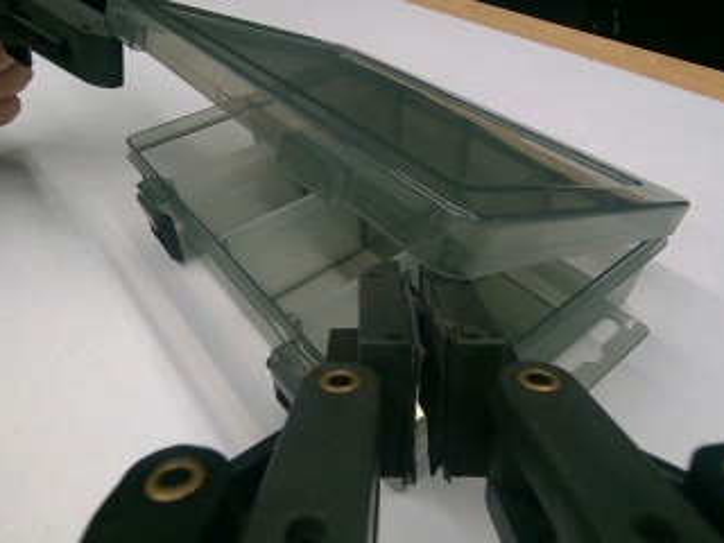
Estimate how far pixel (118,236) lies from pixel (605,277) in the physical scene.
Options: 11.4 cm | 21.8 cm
21.8 cm
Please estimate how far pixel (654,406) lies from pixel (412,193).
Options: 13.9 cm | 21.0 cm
13.9 cm
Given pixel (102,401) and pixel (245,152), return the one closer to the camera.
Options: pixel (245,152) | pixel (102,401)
pixel (102,401)
